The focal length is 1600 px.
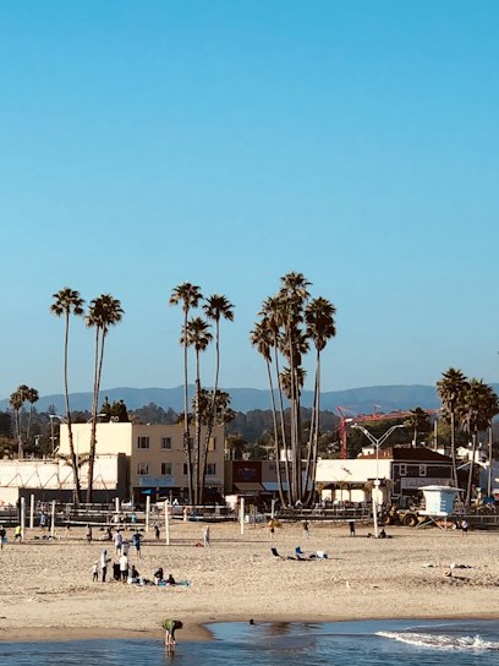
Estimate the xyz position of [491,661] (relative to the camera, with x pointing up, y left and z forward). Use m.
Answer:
(-10.52, -7.69, 51.20)

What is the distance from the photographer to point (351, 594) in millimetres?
70673

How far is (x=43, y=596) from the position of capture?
65.2 m

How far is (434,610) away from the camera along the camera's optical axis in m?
66.3

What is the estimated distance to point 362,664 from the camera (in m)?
50.3

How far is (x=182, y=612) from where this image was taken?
62.1 meters

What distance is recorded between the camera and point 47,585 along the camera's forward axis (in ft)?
228

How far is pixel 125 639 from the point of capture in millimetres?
55327

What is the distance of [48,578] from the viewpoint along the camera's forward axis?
238 feet

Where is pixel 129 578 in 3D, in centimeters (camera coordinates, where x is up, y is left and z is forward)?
(-1111, 544, 7163)

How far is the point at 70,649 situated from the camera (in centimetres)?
5209
